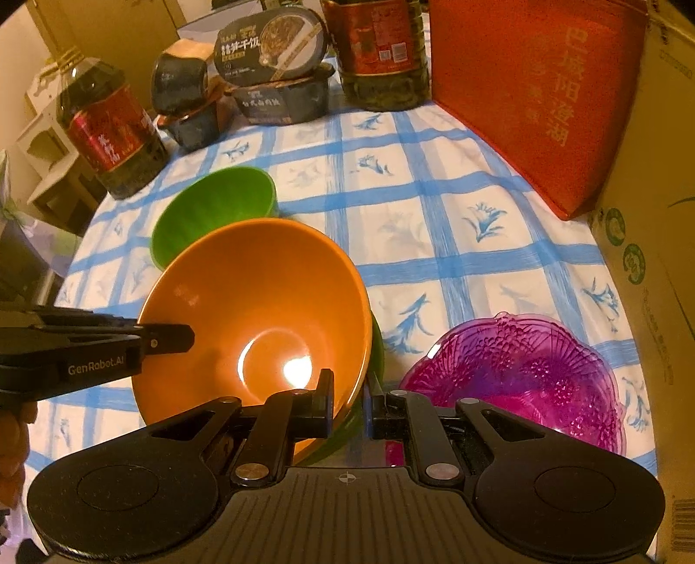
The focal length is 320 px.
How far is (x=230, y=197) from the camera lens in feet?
1.174

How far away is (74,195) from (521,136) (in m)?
1.722

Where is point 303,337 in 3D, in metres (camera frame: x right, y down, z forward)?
(-0.027, 0.023, 0.202)

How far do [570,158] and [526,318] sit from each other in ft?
0.645

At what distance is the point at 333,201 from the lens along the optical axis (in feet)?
1.261

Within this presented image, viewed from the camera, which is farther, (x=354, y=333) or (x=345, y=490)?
(x=354, y=333)

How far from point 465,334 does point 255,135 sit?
0.491 meters

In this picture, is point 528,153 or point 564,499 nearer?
point 564,499

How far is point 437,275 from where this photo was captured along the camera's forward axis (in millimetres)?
309

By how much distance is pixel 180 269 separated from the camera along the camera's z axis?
177 millimetres

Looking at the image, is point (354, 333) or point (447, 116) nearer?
point (354, 333)

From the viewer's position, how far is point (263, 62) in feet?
1.342

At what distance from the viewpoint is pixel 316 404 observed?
0.309 feet

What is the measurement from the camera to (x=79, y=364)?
0.098 m

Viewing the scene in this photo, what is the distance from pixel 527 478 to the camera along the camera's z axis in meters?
0.050

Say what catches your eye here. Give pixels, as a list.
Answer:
- purple glass dish (521, 377)

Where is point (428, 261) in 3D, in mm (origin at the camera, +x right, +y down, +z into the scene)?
(83, -39, 318)

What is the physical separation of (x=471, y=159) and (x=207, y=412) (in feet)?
1.387
